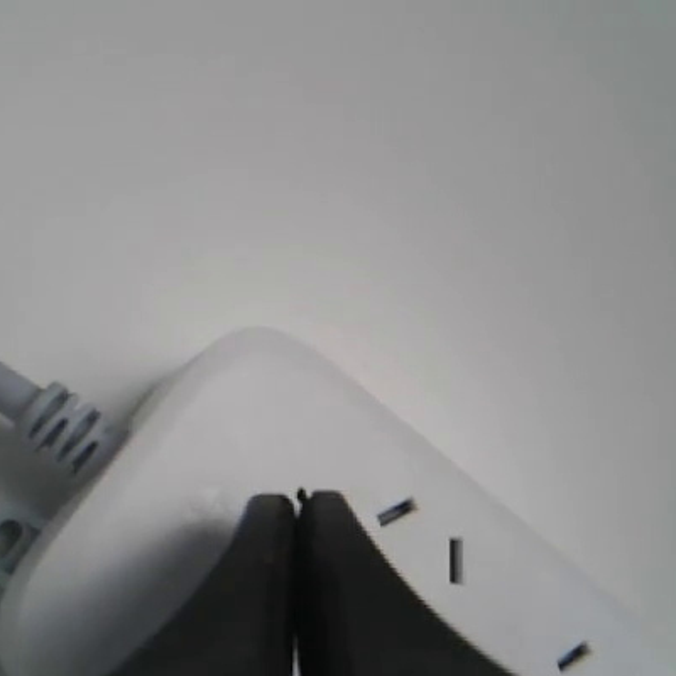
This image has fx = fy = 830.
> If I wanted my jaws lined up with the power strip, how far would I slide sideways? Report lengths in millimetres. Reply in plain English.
6 millimeters left.
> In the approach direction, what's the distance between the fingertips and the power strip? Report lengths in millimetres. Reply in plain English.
Approx. 21 millimeters.
